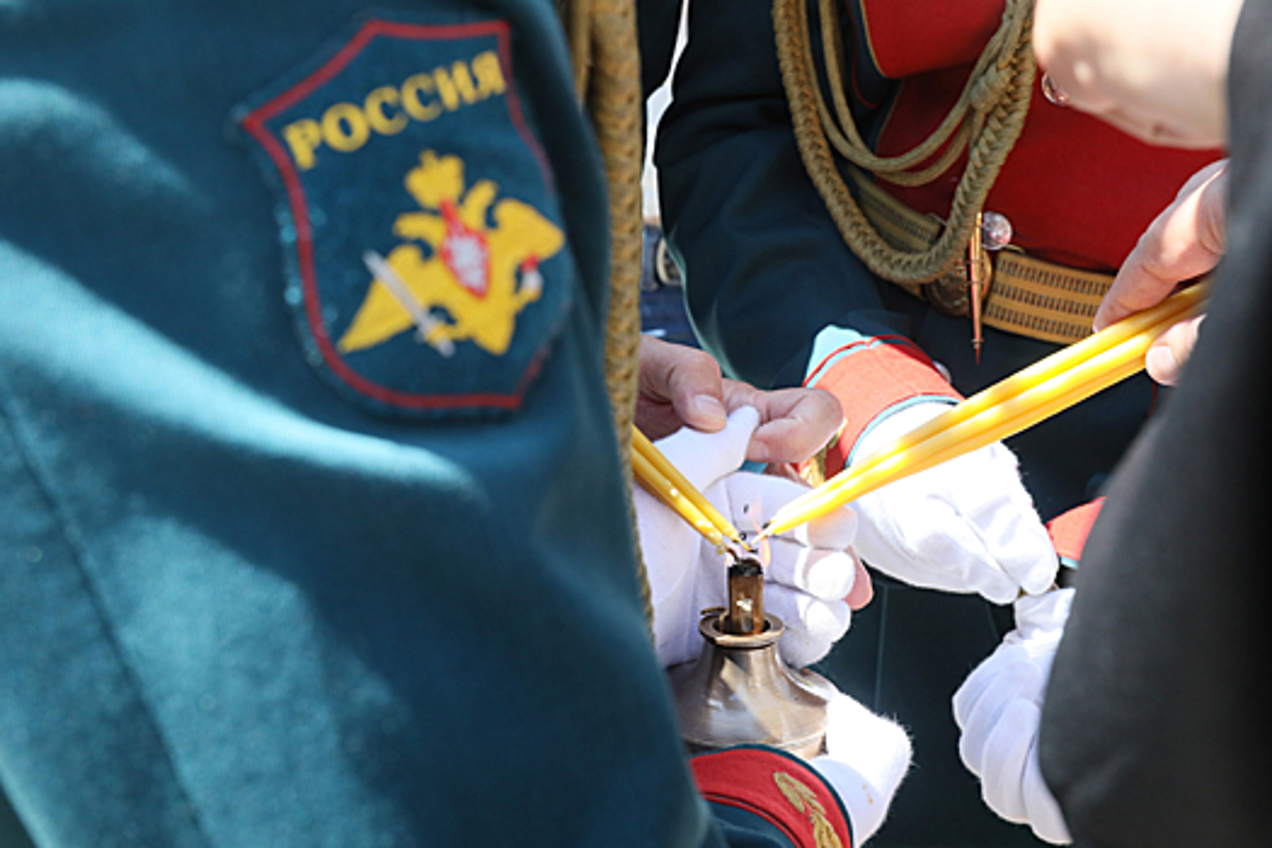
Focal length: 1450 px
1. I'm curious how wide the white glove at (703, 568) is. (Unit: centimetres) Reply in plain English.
The breadth of the white glove at (703, 568) is about 9 cm.
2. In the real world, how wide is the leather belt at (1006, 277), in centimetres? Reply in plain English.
The leather belt at (1006, 277) is approximately 4 cm in width.
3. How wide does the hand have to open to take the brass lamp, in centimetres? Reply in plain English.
The brass lamp has a width of 7 cm.
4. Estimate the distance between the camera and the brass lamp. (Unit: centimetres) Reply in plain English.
The distance from the camera to the brass lamp is 59 cm.
